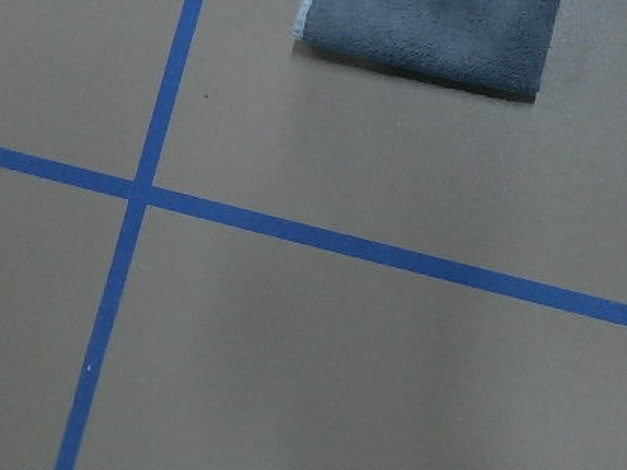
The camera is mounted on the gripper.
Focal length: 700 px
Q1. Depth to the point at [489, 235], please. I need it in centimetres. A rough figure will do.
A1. 33 cm

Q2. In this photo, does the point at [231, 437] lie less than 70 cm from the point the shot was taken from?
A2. yes

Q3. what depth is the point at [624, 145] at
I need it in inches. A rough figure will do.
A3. 13 in

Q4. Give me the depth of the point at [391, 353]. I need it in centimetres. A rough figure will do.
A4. 34 cm

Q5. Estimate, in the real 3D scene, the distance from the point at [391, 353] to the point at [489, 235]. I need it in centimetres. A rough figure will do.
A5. 7 cm

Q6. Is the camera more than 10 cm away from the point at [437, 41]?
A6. yes

